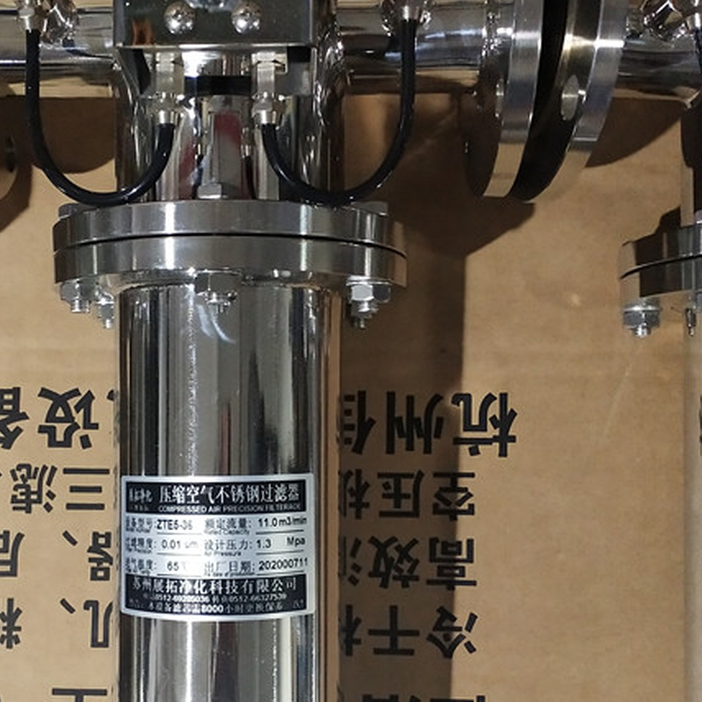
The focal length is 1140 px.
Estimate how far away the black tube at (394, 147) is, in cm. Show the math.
Opposite edges: (263, 149), (416, 32)
Actual span ≈ 8.2 cm
Apparent span = √((416 - 263)² + (149 - 32)²) = 193 px
Distance = focal length · actual span / apparent span = 1140 · 8.2 / 193 = 48.4 cm
